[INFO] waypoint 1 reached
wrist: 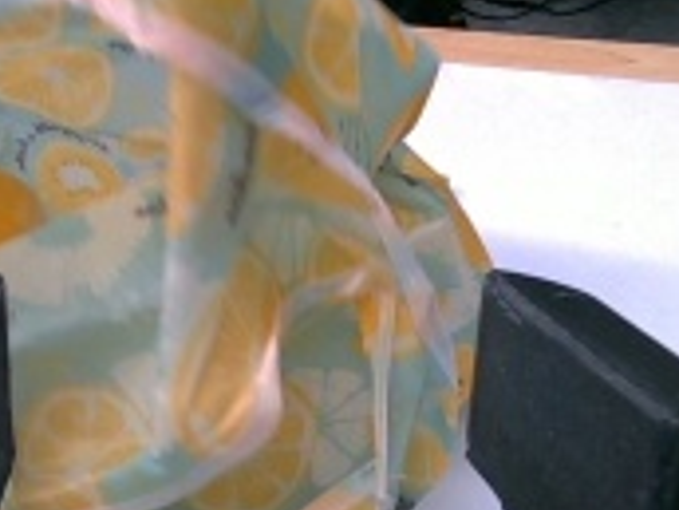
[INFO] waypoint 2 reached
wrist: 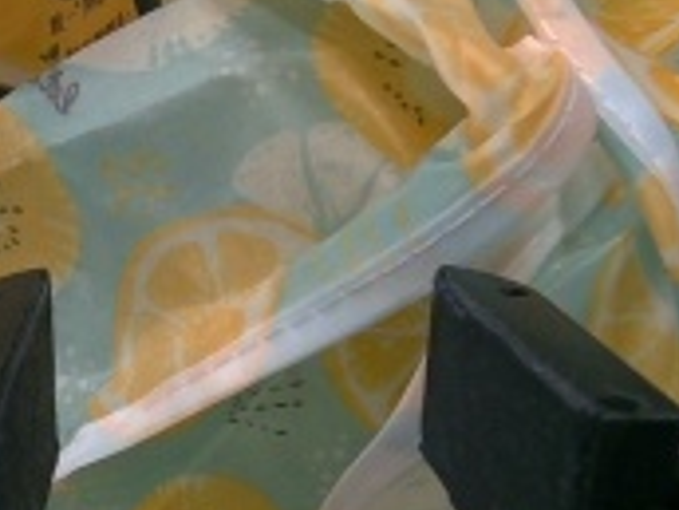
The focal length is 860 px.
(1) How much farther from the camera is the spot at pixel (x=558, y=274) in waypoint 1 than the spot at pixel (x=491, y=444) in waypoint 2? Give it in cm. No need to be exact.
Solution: 28
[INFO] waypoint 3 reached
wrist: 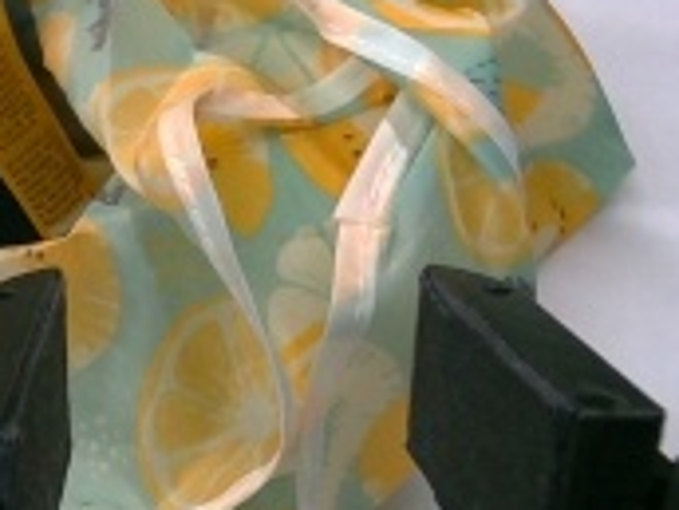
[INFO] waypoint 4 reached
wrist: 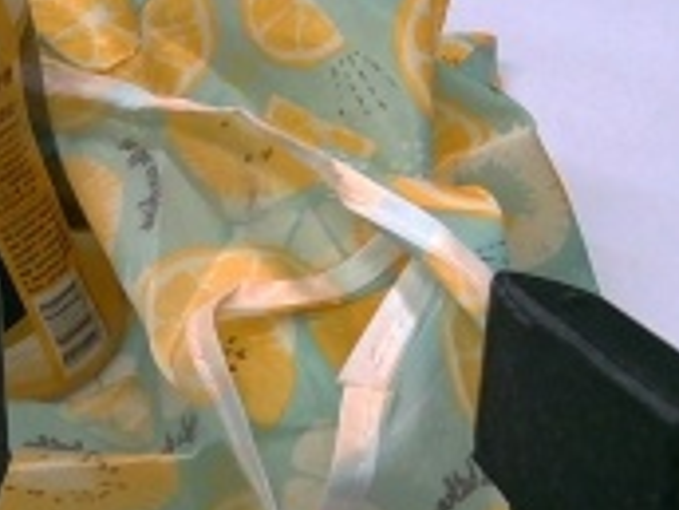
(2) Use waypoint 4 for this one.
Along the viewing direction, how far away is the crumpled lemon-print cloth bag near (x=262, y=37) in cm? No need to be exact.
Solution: 22
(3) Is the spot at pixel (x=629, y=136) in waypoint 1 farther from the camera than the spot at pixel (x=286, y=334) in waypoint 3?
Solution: yes
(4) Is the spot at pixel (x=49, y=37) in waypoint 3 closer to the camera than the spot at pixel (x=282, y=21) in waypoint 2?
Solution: no
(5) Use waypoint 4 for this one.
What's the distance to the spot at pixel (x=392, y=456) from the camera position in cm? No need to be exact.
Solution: 14
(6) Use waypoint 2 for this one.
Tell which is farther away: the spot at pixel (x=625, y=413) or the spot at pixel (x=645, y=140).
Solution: spot at pixel (x=645, y=140)
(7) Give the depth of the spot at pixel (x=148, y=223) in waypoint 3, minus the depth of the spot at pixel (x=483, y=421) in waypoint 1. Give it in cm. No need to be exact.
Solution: 6
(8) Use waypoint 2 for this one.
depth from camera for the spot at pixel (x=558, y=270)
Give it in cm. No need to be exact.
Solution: 13
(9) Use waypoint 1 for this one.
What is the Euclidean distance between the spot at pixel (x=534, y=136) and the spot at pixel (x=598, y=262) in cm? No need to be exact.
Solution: 9
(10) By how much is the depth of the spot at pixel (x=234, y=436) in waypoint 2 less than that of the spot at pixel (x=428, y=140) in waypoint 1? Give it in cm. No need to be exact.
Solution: 31
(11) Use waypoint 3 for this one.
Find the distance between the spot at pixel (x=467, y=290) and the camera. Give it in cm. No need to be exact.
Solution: 10
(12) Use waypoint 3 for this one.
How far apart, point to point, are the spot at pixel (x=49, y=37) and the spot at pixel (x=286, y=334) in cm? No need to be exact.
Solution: 10
